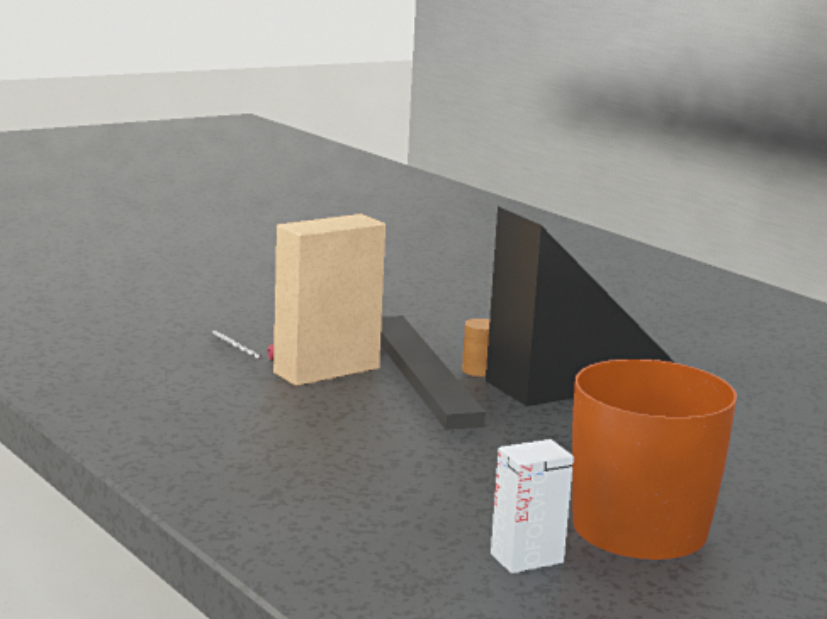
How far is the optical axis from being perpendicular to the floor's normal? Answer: 18°
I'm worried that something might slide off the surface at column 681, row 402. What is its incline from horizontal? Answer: 88°
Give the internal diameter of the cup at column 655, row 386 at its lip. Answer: 7 cm
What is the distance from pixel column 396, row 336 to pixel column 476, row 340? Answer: 6 cm
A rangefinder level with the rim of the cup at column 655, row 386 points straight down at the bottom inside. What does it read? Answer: 7 cm
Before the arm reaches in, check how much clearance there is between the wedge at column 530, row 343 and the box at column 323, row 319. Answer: 6 cm
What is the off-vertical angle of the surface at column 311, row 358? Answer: 0°
